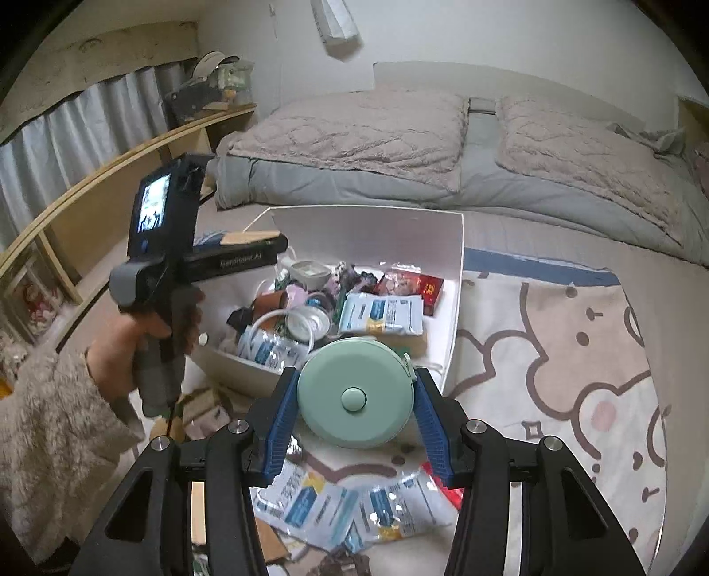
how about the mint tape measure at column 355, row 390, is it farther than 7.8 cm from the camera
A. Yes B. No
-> A
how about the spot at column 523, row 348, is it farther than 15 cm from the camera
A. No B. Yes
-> B
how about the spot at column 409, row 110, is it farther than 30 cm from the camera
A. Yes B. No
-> A
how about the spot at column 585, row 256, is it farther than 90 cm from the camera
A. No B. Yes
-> A
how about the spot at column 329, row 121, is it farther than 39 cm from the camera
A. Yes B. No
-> A
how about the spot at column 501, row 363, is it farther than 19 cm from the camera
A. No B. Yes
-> B
